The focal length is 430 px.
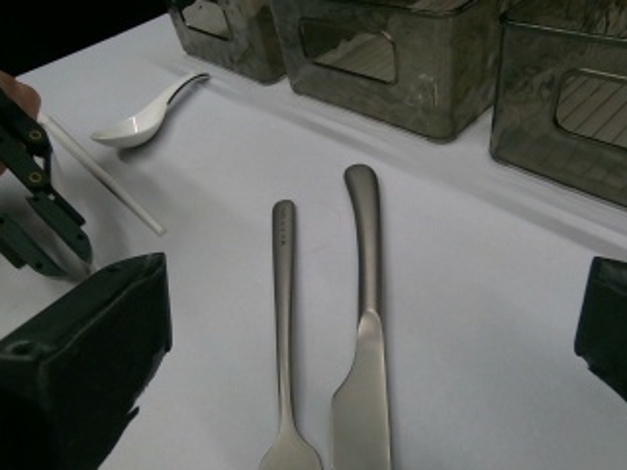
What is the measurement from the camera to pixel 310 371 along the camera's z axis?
17.6 cm

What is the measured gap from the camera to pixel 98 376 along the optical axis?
6.7cm

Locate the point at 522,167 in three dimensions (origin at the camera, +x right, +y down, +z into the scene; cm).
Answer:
(11.3, -3.6, 22.5)

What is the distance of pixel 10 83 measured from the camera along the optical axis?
0.235 metres

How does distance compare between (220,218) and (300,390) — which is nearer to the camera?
(300,390)

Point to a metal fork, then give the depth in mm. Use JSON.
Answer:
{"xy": [283, 294], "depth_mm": 204}

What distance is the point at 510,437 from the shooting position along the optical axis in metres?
0.143

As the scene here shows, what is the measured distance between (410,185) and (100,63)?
0.409 meters

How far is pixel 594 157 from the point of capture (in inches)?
7.65

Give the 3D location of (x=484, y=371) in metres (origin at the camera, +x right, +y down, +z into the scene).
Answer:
(0.066, 0.052, 0.160)

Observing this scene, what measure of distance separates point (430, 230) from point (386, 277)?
36 millimetres

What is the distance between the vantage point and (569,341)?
16.0cm

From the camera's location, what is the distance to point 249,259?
227 millimetres

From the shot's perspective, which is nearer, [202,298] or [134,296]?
[134,296]

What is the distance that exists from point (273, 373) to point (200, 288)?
6.5 cm

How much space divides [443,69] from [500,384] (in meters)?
0.165

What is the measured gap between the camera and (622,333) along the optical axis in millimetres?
75

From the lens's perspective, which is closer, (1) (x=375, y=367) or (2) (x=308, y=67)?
(1) (x=375, y=367)
